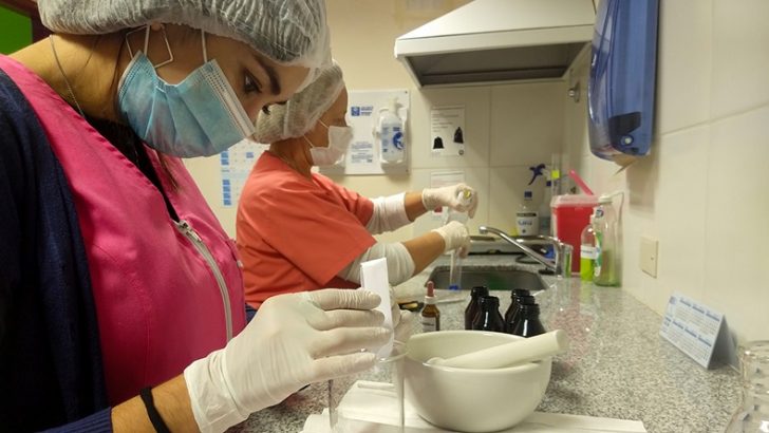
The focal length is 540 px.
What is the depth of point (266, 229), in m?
0.899
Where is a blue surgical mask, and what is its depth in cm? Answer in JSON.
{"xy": [183, 110], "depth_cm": 59.2}
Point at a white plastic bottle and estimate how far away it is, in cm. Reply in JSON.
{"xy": [391, 134], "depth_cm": 155.0}
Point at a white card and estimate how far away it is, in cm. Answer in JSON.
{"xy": [380, 288], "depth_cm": 47.9}
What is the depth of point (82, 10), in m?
0.522
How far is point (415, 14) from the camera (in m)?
1.544
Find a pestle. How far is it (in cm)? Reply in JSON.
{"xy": [509, 353], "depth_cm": 47.3}
